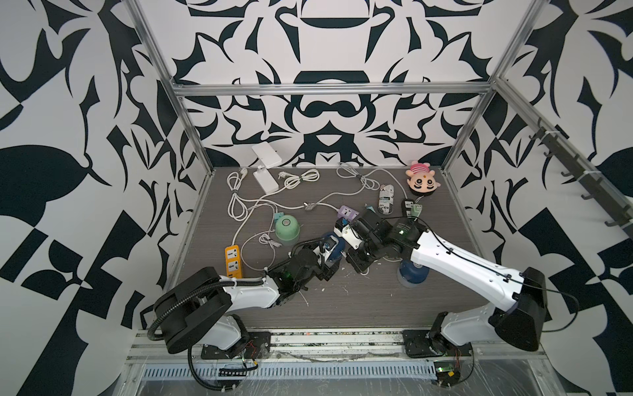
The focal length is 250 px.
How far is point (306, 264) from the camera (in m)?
0.642
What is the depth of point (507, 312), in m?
0.430
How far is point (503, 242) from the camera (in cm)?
89.5
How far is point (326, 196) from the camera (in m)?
1.097
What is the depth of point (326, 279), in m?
0.787
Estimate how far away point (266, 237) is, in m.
0.966
